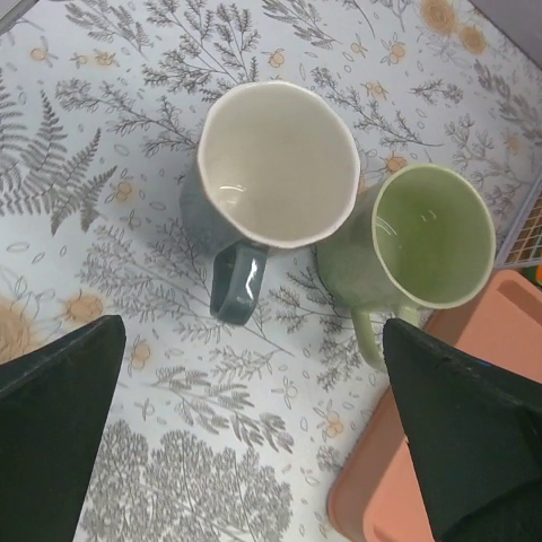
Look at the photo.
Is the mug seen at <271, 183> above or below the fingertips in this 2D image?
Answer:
In the 2D image, the mug seen at <271, 183> is above the fingertips.
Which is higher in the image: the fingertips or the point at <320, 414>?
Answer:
The fingertips are higher in the image.
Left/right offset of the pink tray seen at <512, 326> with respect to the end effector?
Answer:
About 206mm right.
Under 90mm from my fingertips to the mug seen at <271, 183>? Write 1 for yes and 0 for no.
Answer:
0
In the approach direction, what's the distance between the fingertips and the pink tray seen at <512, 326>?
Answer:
Estimated 113mm.
